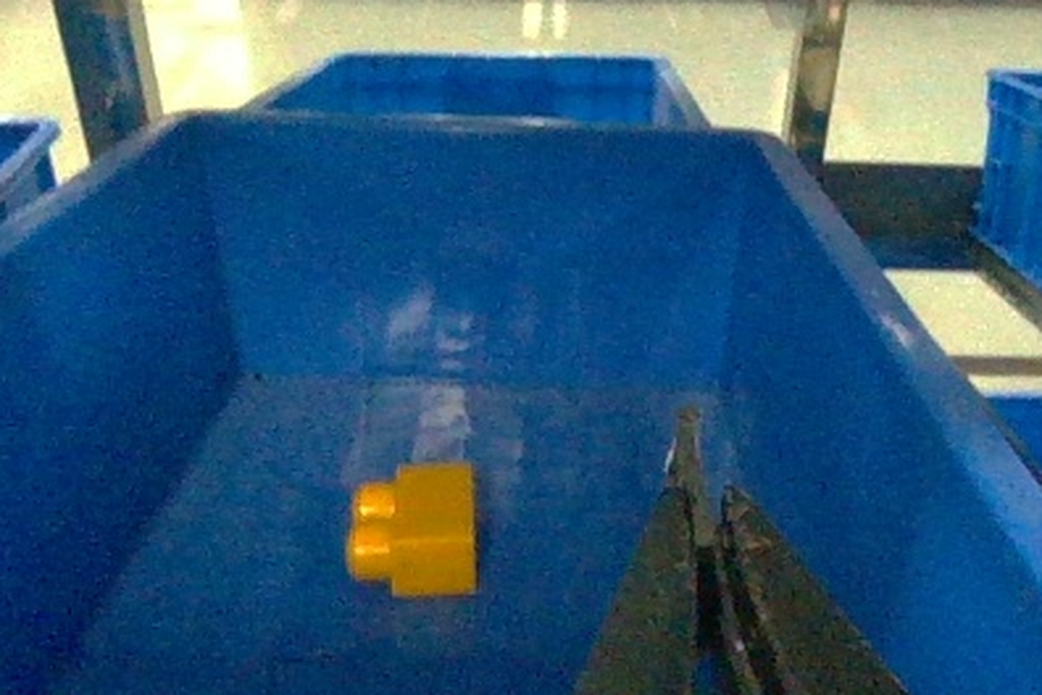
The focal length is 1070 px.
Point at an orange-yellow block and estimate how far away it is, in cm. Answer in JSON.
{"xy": [414, 525], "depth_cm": 48.6}
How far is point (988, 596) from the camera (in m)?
0.274
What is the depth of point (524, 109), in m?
1.045
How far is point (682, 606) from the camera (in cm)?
8.1
